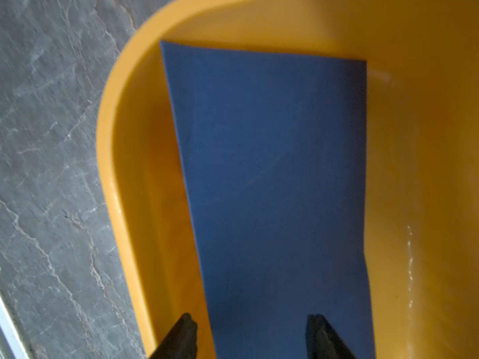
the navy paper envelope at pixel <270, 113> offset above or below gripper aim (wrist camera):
2.9 inches up
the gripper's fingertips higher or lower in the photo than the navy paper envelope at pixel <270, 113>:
lower
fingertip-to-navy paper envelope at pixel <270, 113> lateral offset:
0.2 inches right
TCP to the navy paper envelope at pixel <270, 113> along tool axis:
1.4 inches
